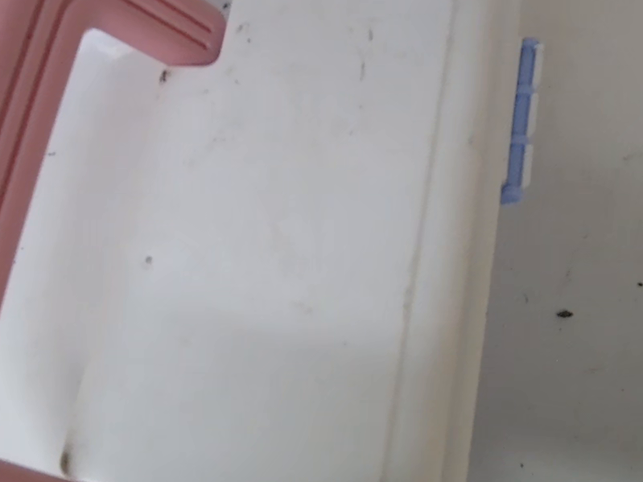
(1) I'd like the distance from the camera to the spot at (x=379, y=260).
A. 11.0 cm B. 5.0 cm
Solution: A
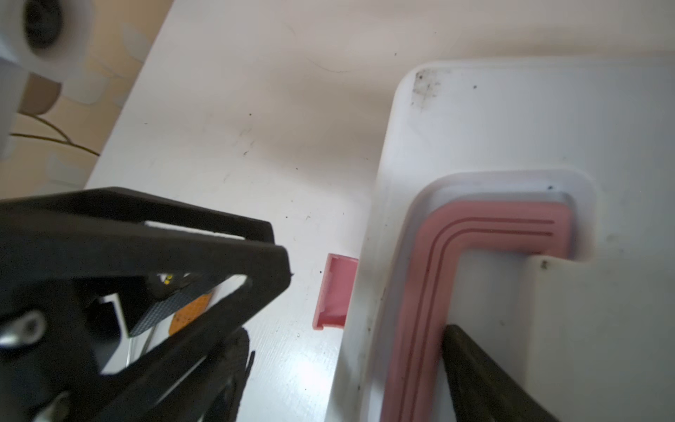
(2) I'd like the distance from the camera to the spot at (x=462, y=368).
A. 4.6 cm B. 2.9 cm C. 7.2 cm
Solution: C
